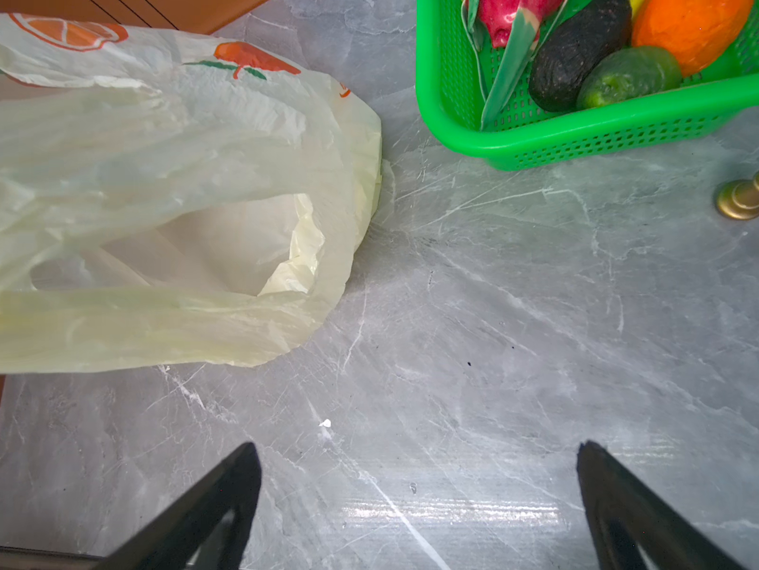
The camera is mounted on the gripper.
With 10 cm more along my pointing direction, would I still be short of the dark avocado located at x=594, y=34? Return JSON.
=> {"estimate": true}
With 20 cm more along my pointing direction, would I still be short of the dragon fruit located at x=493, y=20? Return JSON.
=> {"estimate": true}
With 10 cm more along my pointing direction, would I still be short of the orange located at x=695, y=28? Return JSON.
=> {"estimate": true}
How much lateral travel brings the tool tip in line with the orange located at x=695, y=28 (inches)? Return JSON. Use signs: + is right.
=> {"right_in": 7.9}
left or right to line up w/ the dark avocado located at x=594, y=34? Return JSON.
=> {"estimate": "right"}
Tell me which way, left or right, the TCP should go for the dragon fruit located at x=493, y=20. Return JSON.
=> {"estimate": "right"}
